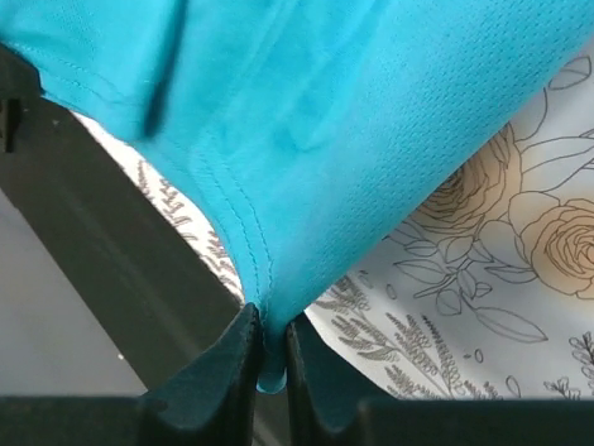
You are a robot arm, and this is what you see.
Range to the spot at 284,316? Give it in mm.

137 millimeters.

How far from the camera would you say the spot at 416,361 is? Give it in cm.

I'd estimate 17.2 centimeters.

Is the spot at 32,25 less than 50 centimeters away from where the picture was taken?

yes

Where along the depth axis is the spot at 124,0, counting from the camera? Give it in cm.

The spot at 124,0 sits about 20.1 centimeters away.

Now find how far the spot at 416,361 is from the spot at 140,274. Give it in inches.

6.6 inches

